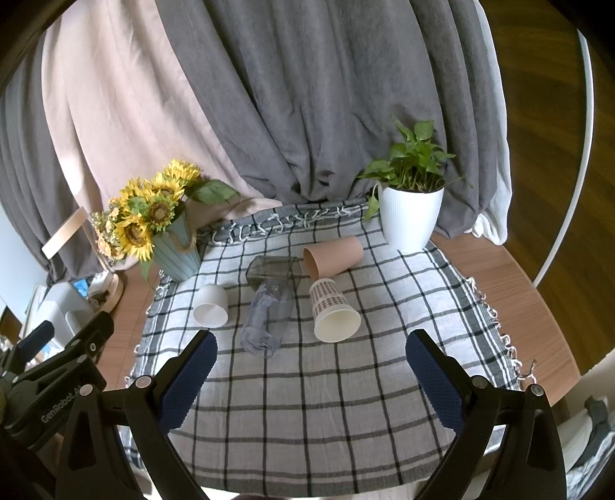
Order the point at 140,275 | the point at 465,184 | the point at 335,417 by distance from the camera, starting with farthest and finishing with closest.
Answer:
the point at 140,275, the point at 465,184, the point at 335,417

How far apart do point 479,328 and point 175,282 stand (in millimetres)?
677

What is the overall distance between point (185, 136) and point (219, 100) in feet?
0.397

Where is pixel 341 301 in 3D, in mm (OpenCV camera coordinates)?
(47, 58, 352)

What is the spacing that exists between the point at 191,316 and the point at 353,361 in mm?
340

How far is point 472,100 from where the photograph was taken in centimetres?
30.1

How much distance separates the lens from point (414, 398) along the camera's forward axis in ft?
0.899

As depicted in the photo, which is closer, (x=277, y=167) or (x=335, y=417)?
(x=335, y=417)

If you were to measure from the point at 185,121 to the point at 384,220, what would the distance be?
0.522m

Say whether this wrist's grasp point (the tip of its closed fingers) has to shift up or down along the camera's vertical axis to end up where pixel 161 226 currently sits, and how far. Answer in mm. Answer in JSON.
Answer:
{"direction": "up", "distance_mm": 103}

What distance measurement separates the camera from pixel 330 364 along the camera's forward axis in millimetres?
341

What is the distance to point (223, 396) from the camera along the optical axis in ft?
1.040

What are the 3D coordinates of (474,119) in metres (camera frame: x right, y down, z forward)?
(0.317, -0.278, 0.313)

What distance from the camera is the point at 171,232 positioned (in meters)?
0.436

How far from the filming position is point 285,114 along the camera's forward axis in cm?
44.0

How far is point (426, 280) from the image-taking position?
1.396 feet

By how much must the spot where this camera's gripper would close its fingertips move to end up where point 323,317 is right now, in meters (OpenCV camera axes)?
(0.016, 0.041, 0.203)

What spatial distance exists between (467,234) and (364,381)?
0.455m

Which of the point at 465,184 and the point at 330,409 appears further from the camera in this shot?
the point at 465,184

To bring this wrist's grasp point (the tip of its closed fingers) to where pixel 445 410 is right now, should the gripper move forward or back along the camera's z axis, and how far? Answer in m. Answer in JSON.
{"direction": "back", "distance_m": 0.066}

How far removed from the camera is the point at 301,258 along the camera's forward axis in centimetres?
52.9

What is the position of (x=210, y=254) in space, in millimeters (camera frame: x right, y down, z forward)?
(-269, -25, 598)

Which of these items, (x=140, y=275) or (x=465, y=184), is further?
(x=140, y=275)

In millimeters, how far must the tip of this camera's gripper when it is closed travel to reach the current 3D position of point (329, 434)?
235

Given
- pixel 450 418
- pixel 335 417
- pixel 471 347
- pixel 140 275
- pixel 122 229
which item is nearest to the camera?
pixel 450 418

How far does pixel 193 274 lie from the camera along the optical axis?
0.547 metres

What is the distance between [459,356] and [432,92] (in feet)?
1.611
